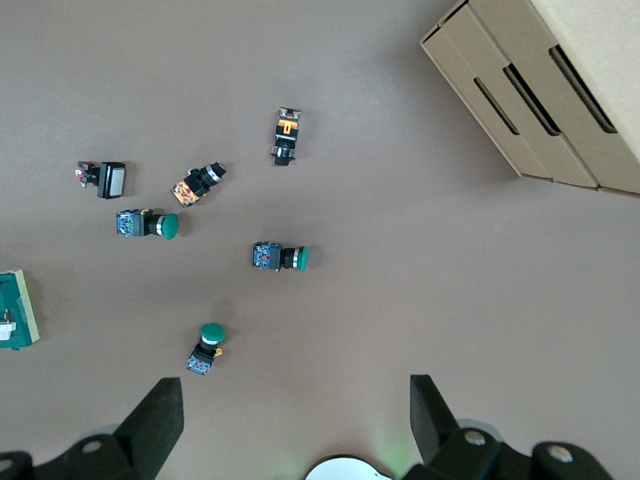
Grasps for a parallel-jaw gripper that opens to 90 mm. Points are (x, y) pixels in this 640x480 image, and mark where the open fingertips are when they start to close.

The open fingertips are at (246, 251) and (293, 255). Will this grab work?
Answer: No

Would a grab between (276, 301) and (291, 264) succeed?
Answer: No

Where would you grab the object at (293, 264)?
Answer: [[279, 271], [283, 236]]

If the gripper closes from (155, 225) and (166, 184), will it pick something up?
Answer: No

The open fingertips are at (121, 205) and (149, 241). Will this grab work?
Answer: Yes

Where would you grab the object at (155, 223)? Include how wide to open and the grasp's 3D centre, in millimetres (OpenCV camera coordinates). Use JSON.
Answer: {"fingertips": [[150, 202], [151, 240]], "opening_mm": 57, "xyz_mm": [-253, -29, 569]}

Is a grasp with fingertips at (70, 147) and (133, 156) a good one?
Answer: No

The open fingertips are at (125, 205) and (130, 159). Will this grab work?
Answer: No

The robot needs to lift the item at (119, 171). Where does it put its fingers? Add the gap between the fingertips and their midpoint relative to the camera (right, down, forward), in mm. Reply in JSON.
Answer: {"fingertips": [[81, 187], [129, 158]], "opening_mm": 85, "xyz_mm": [-311, -98, 551]}

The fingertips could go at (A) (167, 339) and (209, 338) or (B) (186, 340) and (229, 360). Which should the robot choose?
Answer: B

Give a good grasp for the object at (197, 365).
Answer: [[191, 339], [227, 353]]

